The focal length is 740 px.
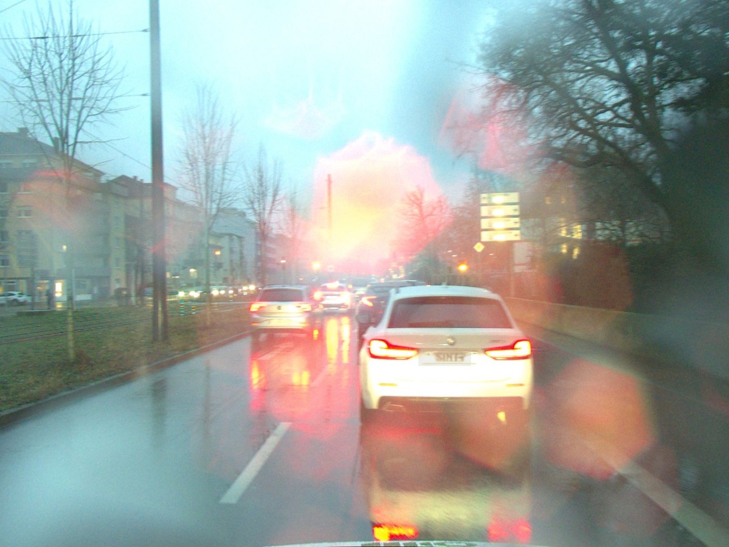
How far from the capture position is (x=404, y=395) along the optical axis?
279 inches

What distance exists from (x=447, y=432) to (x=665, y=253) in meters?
12.3

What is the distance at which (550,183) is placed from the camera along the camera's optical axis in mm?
33677

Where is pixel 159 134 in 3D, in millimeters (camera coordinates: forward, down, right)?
(18175, -3250, -5024)

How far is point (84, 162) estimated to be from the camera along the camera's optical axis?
13.5m

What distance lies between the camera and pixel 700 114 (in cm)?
1325

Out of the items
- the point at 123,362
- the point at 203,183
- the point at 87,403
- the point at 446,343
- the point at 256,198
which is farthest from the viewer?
the point at 256,198

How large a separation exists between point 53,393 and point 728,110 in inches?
477

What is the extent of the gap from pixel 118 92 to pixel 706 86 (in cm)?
1066

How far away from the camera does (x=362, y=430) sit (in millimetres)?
7053

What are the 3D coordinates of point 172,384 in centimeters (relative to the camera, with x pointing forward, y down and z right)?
(1011, 144, -262)

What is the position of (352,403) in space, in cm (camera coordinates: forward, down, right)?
(708, 118, -11)

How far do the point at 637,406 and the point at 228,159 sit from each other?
48.7ft

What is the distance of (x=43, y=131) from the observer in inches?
508

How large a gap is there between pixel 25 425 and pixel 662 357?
418 inches

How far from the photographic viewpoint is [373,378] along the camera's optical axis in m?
7.16

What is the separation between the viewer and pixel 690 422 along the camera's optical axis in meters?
11.8

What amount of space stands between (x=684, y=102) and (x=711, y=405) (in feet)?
22.7

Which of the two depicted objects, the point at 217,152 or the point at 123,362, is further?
the point at 217,152

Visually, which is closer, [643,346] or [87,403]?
[87,403]

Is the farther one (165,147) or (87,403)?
(165,147)

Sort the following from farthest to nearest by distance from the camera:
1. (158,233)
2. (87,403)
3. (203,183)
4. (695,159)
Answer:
(203,183)
(158,233)
(695,159)
(87,403)

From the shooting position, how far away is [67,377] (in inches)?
451
